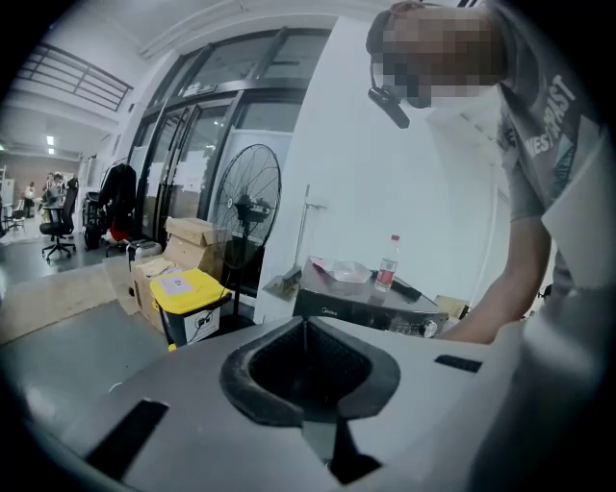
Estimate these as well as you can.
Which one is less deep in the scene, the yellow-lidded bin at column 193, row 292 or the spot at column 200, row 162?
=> yellow-lidded bin at column 193, row 292
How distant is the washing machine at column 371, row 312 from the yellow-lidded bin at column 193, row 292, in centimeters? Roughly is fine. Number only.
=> 85
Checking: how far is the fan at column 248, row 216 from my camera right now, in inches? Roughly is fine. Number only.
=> 35
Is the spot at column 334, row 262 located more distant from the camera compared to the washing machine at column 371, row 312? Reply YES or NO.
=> YES
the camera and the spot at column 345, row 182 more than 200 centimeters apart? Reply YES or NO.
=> NO
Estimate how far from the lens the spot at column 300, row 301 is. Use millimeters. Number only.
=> 424
